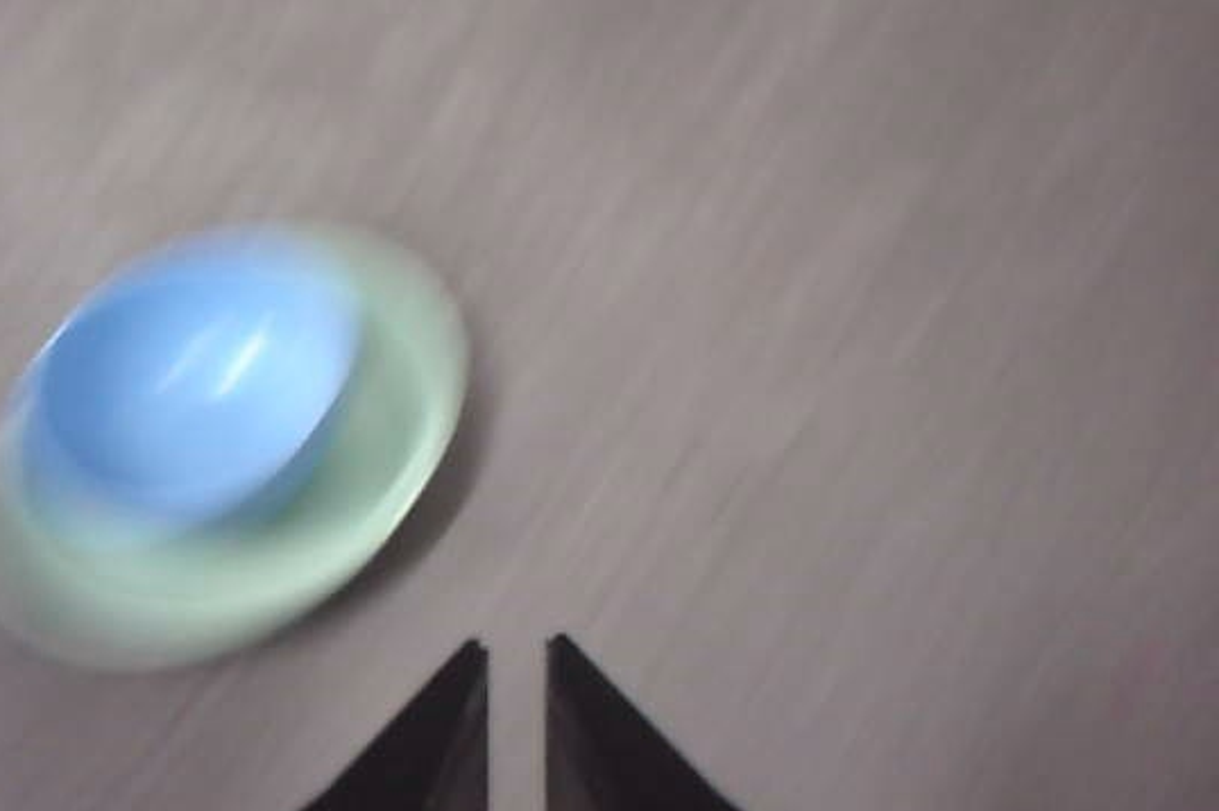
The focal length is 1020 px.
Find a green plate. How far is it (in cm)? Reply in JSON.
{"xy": [94, 601], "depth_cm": 42.7}
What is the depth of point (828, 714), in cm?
37.1
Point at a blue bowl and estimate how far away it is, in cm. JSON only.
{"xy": [180, 397], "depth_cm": 46.8}
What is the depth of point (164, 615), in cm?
41.6
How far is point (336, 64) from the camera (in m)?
0.632
